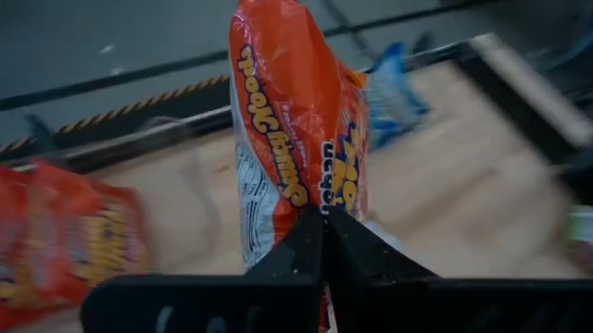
real distance the crinkly orange-red plastic ramen packet at (296,129) to the point at (280,172) (centimeters)	1.7
real distance the point at (174,62) to the point at (187,55) (centimeters)	9.7
real distance the point at (497,275) to the point at (384,198) (centimeters)	19.6
real distance the point at (22,52) to the point at (214,167) (centimeters)	160.0
